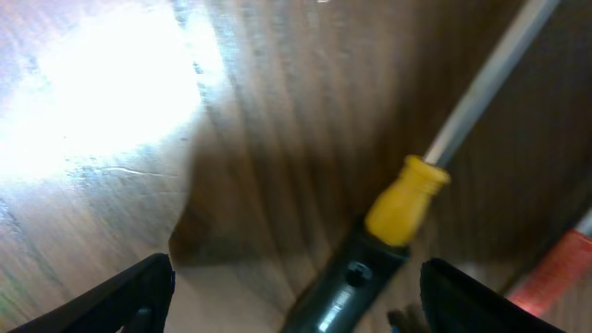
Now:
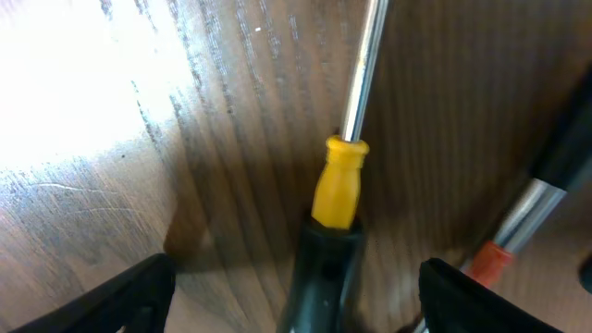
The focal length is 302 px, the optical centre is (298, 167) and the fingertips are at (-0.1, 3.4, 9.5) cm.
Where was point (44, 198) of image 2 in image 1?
[112, 182]
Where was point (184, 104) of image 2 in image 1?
[244, 84]
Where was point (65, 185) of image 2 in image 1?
[130, 169]
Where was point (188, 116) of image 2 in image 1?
[248, 96]
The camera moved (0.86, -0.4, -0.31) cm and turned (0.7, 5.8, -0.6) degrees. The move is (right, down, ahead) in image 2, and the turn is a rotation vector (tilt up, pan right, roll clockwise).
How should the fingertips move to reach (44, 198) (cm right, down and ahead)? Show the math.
Same point in image 1: (112, 182)
Lens distortion: small
With the camera's turn undone = (112, 182) rotated by (-0.7, -5.8, 0.6) degrees = (67, 185)
Parallax in x = 67 - 44 = 23 px
Pixels from centre = 67 - 298 = -231 px
Depth = (focal length * move right - pixels from centre * move ahead) / parallax = (302 * 0.86 - (-231) * (-0.31)) / 23 = (259.72 - 71.61) / 23 = 188.11 / 23 = 8.2 cm
Right of the camera = (x - centre x) * depth / focal length = (44 - 298) * 8.2 / 302 = -6.9 cm
Down from the camera = (y - centre y) * depth / focal length = (198 - 167) * 8.2 / 302 = 0.8 cm
Offset = (right, down, depth) - fingertips = (-6.9, 0.8, 8.2) - (-0.1, 3.4, 9.5) = (-6.8, -2.6, -1.3) cm
Between the fingers? no
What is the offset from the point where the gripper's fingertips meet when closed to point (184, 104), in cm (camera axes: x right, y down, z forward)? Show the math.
Same point in image 1: (244, 84)
Lens distortion: small
With the camera's turn undone = (244, 84) rotated by (-0.7, -5.8, 0.6) degrees = (213, 85)
Parallax in x = 213 - 184 = 29 px
Pixels from centre = 213 - 298 = -85 px
Depth = (focal length * move right - pixels from centre * move ahead) / parallax = (302 * 0.86 - (-85) * (-0.31)) / 29 = (259.72 - 26.35) / 29 = 233.37 / 29 = 8.0 cm
Right of the camera = (x - centre x) * depth / focal length = (184 - 298) * 8.0 / 302 = -3.0 cm
Down from the camera = (y - centre y) * depth / focal length = (104 - 167) * 8.0 / 302 = -1.7 cm
Offset = (right, down, depth) - fingertips = (-3.0, -1.7, 8.0) - (-0.1, 3.4, 9.5) = (-2.9, -5.1, -1.5) cm
Between the fingers? no
